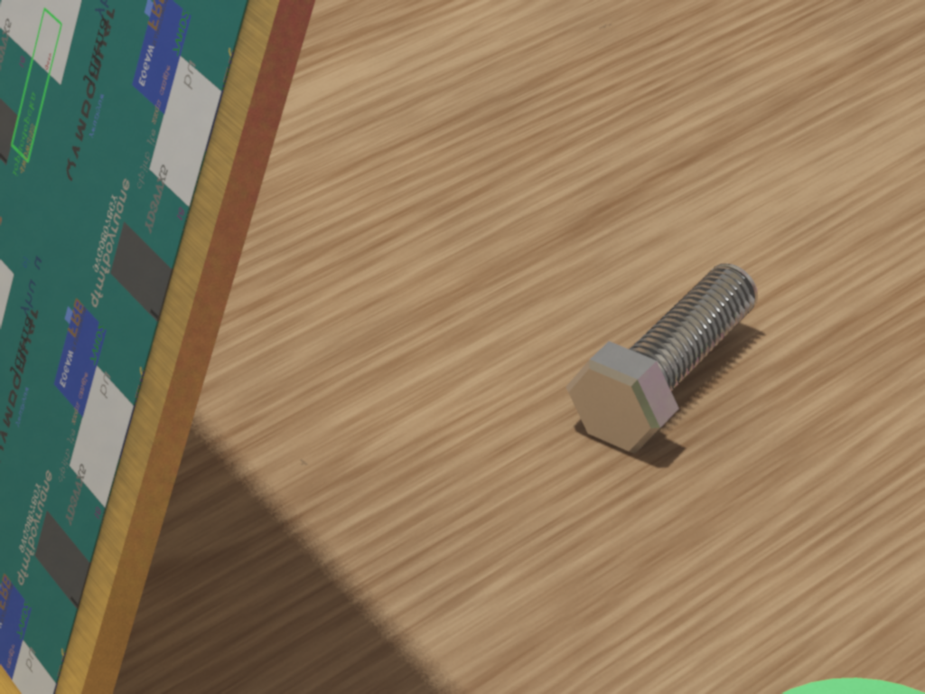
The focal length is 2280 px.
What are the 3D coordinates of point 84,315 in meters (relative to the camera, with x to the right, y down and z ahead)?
(-0.079, -0.006, 0.475)

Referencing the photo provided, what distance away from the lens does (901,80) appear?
0.729 meters

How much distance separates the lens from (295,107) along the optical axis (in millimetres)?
724

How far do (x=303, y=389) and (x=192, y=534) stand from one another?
6.1cm

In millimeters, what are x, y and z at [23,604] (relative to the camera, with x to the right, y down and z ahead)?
(-96, 56, 500)

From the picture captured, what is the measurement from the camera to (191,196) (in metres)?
0.442

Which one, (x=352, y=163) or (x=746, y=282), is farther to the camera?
(x=352, y=163)

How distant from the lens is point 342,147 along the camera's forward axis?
2.314ft

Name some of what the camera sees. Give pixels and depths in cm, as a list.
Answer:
- bolt (660, 360): 59.3 cm

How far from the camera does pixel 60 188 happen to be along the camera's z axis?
0.480 metres

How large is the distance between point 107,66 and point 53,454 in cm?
8.4

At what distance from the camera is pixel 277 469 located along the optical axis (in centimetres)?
58.9

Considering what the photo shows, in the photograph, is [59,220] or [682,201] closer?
[59,220]

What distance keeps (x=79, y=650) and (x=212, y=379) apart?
147mm

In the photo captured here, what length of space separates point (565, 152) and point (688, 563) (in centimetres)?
18.3

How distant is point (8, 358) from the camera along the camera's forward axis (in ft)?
1.641

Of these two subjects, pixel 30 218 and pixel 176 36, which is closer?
pixel 176 36

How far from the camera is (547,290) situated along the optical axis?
646 mm
